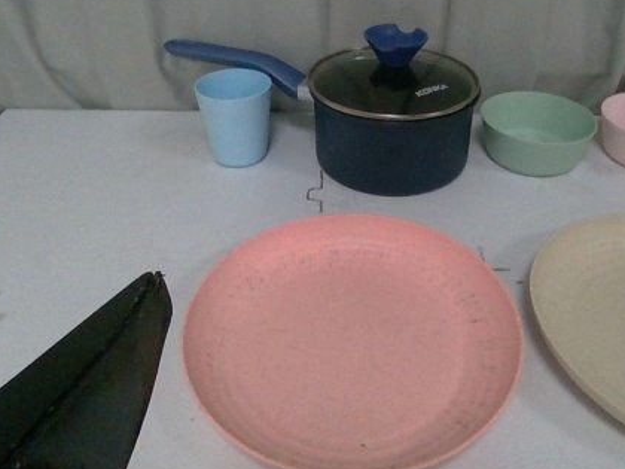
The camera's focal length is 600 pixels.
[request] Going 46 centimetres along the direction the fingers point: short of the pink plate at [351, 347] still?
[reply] No
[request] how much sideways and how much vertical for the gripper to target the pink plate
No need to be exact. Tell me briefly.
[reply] Adjust 0 centimetres to the left and 26 centimetres down.
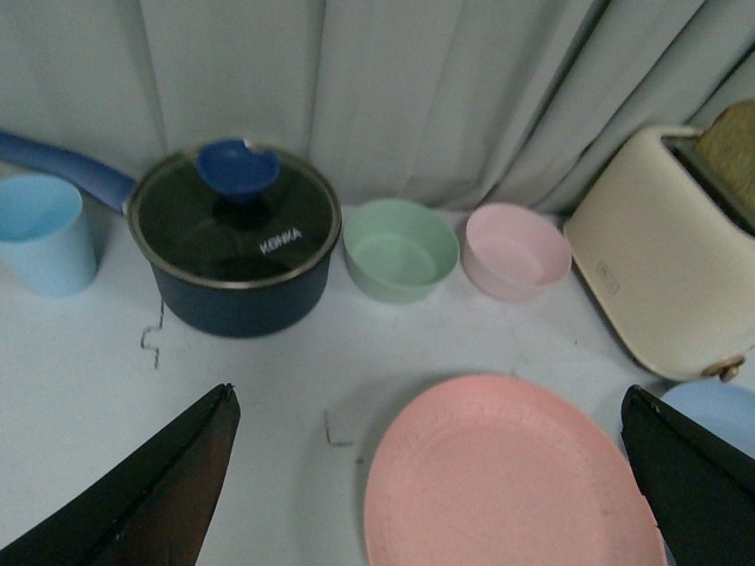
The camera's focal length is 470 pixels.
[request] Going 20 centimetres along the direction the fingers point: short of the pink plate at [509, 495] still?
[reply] No
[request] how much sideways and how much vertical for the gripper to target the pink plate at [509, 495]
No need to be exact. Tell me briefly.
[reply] Adjust 10 centimetres to the right and 26 centimetres down.
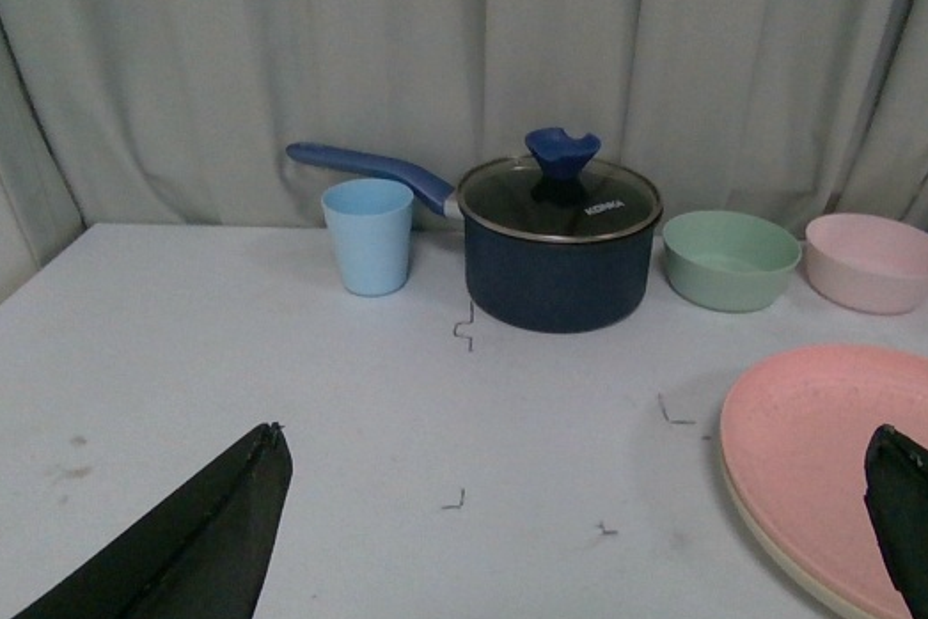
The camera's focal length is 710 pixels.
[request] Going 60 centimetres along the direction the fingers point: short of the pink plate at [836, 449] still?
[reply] No
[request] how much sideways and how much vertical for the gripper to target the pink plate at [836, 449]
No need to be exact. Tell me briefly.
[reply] Adjust 21 centimetres to the right and 25 centimetres down.
